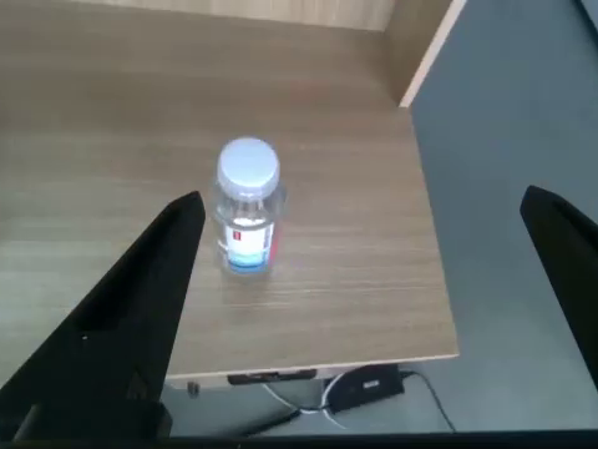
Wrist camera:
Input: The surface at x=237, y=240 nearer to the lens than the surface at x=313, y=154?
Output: Yes.
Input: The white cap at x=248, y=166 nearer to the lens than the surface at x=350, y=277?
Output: Yes.
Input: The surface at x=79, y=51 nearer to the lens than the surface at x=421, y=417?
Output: Yes.
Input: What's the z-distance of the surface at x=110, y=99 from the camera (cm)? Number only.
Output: 49.0
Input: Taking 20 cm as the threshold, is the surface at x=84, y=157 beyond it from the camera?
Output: Yes.
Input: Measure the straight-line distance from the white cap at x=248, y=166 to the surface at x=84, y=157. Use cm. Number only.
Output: 26.4
